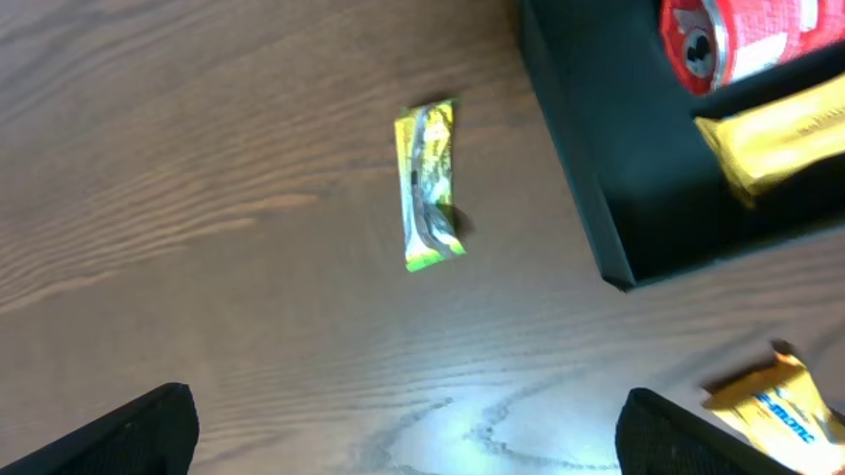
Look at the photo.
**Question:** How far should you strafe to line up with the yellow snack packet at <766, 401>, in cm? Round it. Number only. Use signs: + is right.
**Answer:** 22

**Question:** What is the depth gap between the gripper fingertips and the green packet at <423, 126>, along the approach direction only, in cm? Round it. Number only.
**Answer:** 26

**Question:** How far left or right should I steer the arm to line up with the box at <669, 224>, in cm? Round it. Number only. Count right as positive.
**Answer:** 18

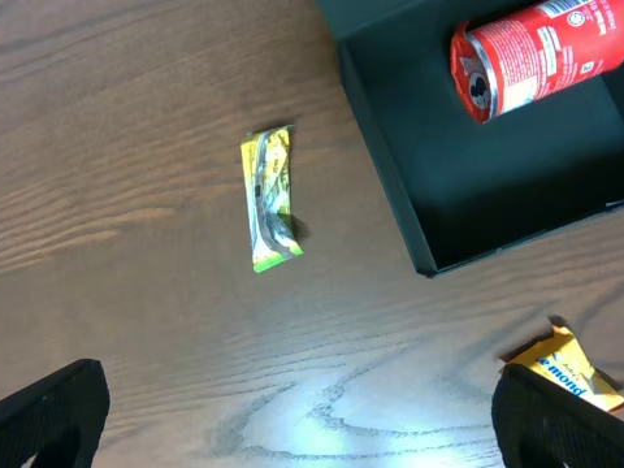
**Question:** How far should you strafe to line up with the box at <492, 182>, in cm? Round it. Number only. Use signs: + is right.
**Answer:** 16

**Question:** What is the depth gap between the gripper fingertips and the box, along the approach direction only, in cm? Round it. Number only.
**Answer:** 26

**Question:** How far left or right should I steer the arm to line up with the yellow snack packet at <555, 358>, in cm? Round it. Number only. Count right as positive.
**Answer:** 20

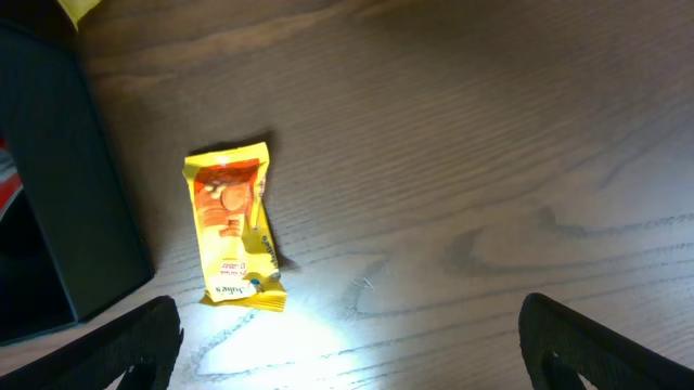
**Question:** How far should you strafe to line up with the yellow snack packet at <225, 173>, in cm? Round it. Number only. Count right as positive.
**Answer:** -8

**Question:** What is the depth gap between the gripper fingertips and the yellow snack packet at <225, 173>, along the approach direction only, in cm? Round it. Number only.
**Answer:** 16

